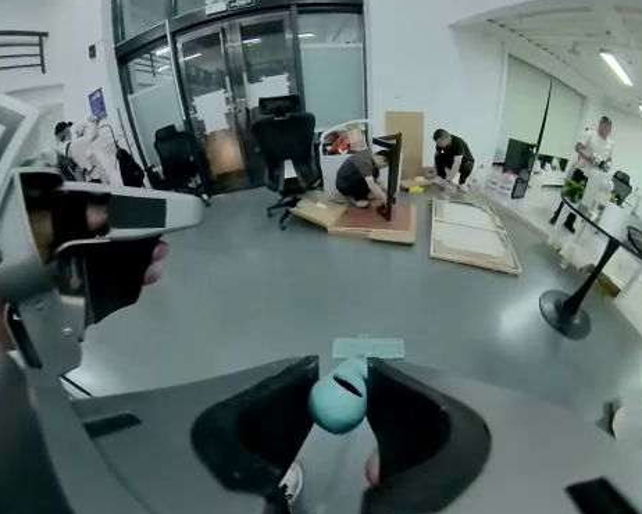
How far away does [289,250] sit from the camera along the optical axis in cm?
171.4

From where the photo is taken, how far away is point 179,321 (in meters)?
1.280

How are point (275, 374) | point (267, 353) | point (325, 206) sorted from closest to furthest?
1. point (275, 374)
2. point (267, 353)
3. point (325, 206)

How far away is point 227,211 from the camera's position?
248.6 cm

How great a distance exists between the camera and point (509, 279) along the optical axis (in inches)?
44.55

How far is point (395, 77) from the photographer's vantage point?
202.6 cm

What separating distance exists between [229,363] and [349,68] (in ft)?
10.812

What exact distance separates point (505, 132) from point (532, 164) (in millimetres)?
777

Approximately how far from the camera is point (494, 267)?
120.1 centimetres

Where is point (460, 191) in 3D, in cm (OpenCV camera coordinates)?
(181.5, -87.9, 231.7)

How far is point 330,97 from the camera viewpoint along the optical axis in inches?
93.28

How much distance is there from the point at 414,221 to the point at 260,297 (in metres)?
1.420

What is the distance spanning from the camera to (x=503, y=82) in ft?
6.188

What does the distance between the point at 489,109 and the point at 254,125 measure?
341.3 centimetres

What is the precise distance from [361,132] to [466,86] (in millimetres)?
1739

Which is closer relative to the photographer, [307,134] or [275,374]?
[275,374]

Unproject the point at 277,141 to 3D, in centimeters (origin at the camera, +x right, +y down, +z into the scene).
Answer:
(-36.3, -90.9, 153.6)

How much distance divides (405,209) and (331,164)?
3.163 ft

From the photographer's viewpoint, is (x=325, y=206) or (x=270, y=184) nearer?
(x=270, y=184)

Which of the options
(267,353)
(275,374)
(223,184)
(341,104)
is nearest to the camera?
(275,374)

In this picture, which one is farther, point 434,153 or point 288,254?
point 434,153

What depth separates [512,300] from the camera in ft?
3.304

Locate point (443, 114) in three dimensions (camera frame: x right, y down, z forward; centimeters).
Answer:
(166.3, -201.8, 228.1)
